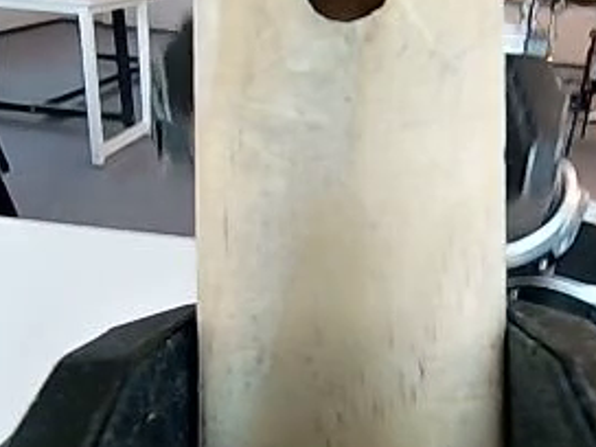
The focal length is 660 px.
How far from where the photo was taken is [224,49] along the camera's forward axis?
7.9 cm

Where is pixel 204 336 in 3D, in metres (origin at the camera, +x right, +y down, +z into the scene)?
(-0.012, 0.014, 0.083)

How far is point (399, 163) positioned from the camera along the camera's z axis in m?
0.08

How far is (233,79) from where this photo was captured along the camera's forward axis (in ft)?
0.26

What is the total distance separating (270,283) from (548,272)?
0.28 meters

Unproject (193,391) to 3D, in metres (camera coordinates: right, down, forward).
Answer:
(-0.013, 0.022, 0.084)

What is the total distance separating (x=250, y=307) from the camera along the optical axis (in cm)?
8.0

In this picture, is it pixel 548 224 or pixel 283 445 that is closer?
pixel 283 445

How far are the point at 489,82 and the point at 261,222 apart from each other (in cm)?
3.2

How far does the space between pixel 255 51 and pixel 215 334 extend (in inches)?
1.34

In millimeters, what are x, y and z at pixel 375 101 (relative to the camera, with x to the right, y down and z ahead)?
(9, -14, 77)

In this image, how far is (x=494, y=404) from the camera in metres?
0.08

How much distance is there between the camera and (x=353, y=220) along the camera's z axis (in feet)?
0.26

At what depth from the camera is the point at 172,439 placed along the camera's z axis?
0.08m

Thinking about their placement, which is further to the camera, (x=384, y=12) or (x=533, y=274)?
(x=533, y=274)

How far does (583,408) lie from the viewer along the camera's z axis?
0.06 metres

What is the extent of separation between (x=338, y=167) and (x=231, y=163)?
0.042ft

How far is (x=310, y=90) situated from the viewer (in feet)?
0.26

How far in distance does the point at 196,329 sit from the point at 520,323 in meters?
0.04

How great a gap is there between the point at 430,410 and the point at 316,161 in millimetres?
33
